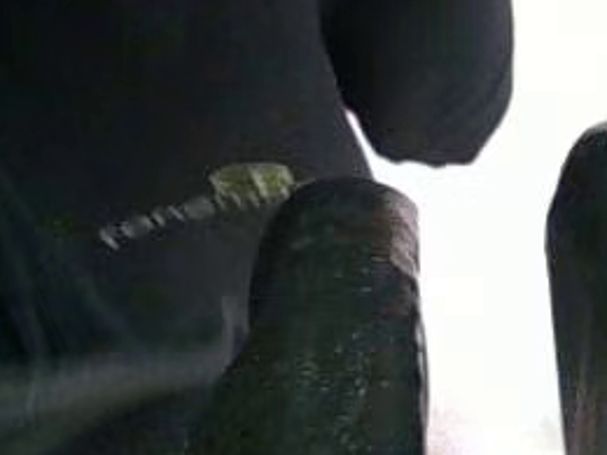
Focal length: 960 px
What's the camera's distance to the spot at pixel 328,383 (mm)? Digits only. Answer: 63
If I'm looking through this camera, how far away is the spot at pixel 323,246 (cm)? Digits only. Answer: 7.7
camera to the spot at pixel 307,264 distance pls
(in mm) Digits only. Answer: 75
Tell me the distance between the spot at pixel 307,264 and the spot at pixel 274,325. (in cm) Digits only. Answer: 0.8
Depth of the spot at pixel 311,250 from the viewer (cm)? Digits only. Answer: 7.7
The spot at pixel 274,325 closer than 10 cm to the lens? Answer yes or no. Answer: Yes
